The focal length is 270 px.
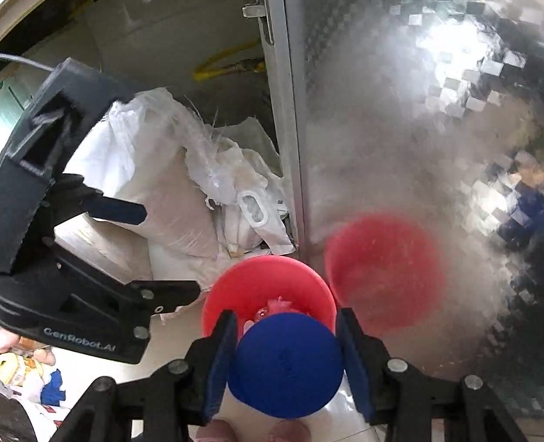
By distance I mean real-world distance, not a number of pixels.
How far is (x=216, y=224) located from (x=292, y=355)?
49.7 centimetres

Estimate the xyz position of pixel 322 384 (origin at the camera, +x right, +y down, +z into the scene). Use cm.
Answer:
(1.9, 6.2, 8.6)

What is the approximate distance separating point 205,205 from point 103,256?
22.9cm

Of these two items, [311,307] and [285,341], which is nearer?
[285,341]

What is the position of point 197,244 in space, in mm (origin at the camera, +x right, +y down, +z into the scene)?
(-161, 49, 551)

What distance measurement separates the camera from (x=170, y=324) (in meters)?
0.663

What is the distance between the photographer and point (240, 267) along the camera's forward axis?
46.1 cm

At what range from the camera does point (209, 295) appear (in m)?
0.438

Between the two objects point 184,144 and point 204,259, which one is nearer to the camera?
point 184,144

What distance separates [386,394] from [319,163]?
10.26 inches

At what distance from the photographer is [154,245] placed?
23.81 inches

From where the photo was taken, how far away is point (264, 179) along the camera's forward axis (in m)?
0.462

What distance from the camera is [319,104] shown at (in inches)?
9.26

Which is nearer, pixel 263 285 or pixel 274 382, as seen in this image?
pixel 274 382

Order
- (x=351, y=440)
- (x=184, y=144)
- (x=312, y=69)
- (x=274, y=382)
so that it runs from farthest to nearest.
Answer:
(x=351, y=440), (x=184, y=144), (x=312, y=69), (x=274, y=382)

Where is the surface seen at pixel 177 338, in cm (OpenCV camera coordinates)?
(-26.3, 31.4, 64.0)

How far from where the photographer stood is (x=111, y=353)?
0.089 metres

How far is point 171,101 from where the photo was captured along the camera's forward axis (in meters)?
0.326

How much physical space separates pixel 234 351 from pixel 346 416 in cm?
58.5

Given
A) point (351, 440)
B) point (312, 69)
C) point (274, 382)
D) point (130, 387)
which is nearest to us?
point (130, 387)

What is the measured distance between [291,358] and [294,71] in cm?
22.6

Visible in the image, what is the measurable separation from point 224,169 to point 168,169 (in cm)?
9.6

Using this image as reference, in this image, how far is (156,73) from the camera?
0.422m
